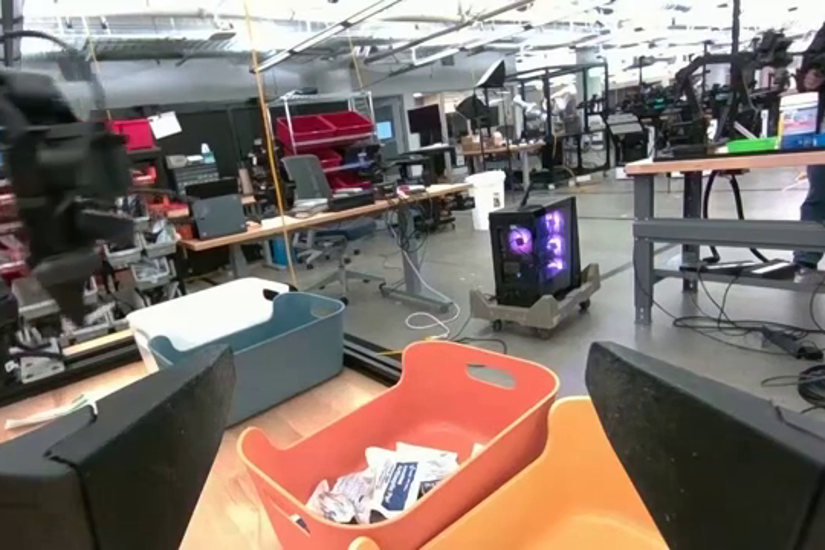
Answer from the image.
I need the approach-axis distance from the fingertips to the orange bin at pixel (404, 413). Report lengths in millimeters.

About 272 mm.

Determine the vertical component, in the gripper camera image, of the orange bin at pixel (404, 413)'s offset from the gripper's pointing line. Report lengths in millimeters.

Down 211 mm.

